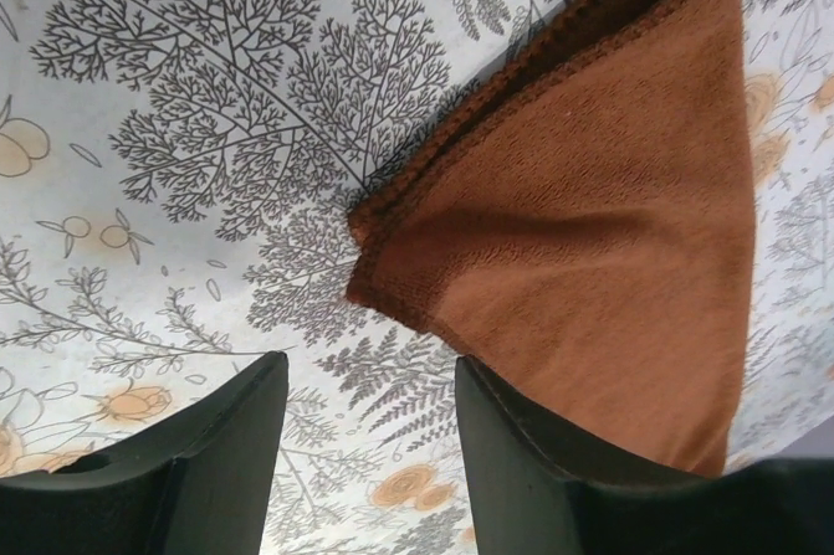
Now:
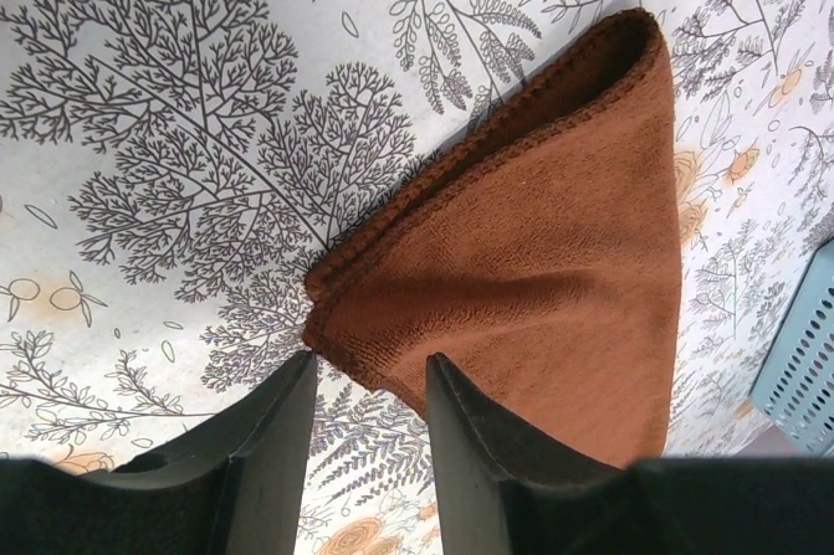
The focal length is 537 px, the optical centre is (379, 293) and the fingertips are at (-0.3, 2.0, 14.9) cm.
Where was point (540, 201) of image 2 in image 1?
[588, 134]
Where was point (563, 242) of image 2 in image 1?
[615, 179]
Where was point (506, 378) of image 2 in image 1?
[558, 325]
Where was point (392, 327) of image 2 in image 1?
[435, 270]
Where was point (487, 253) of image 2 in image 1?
[531, 192]
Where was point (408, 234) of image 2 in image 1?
[446, 172]
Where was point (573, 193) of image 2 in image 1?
[626, 124]
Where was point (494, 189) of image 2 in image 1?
[535, 121]
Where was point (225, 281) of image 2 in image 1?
[264, 219]
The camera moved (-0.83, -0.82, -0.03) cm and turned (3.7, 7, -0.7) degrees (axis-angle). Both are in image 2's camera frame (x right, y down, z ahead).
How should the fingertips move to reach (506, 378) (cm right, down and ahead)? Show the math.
In image 1: (558, 325)
Lens distortion: small
With the camera's turn undone = (558, 325) rotated by (-3.7, -7, 0.7) degrees = (488, 360)
Disparity in x = 488 − 506 = -18 px
Pixels from centre = 488 − 379 = 109 px
Depth = (focal length × move right − pixels from centre × move ahead) ÷ disparity = (537 × (-0.83) − 109 × (-0.03)) ÷ (-18) = (-445.71 − (-3.27)) ÷ (-18) = -442.44 ÷ (-18) = 24.6 cm
Right of the camera = (x − centre x) × depth ÷ focal length = (506 − 379) × 24.6 ÷ 537 = 5.8 cm
Down from the camera = (y − centre y) × depth ÷ focal length = (378 − 293) × 24.6 ÷ 537 = 3.9 cm
Offset = (right, down, depth) − fingertips = (5.8, 3.9, 24.6) − (-0.3, 2.0, 14.9) = (6.1, 1.9, 9.7) cm
Is that point where the fingertips would close? no
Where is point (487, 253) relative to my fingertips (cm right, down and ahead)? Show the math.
In image 1: (531, 192)
Lens distortion: small
With the camera's turn undone = (531, 192) rotated by (-3.7, -7, 0.7) degrees = (462, 231)
Disparity in x = 462 − 487 = -25 px
Pixels from centre = 462 − 379 = 83 px
Depth = (focal length × move right − pixels from centre × move ahead) ÷ disparity = (537 × (-0.83) − 83 × (-0.03)) ÷ (-25) = (-445.71 − (-2.49)) ÷ (-25) = -443.22 ÷ (-25) = 17.7 cm
Right of the camera = (x − centre x) × depth ÷ focal length = (487 − 379) × 17.7 ÷ 537 = 3.6 cm
Down from the camera = (y − centre y) × depth ÷ focal length = (253 − 293) × 17.7 ÷ 537 = -1.3 cm
Offset = (right, down, depth) − fingertips = (3.6, -1.3, 17.7) − (-0.3, 2.0, 14.9) = (3.9, -3.3, 2.8) cm
Is that point where the fingertips would close? no
